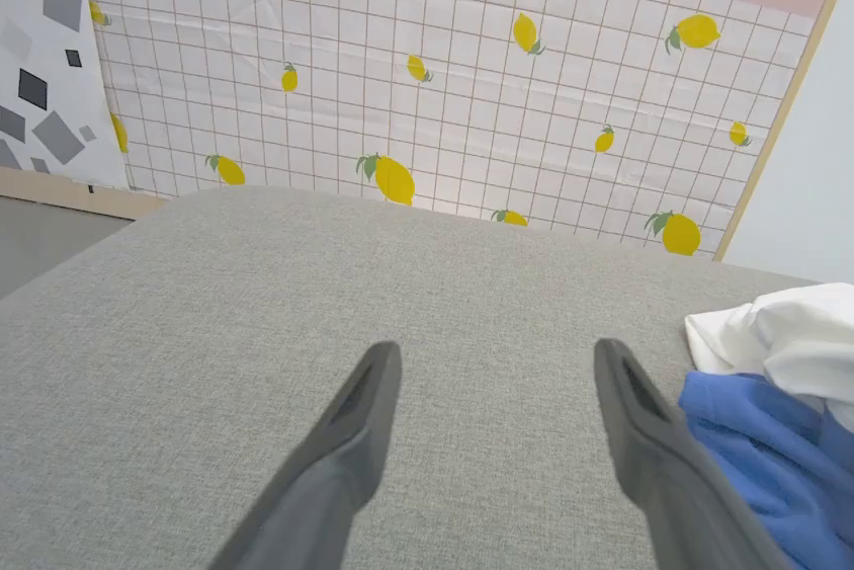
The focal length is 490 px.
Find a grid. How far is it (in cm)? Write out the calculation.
Location: (490, 130)
Opposite edges: (101, 52), (769, 127)
Size in the image = √((769 − 101)² + (127 − 52)²) = 672 px
True size ≈ 124.3 cm
Distance = focal length × true size / size in the image = 490 × 124.3 / 672 = 90.6 cm
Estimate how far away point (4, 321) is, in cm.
28.2
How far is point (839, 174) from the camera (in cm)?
108.3
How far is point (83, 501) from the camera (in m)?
0.194
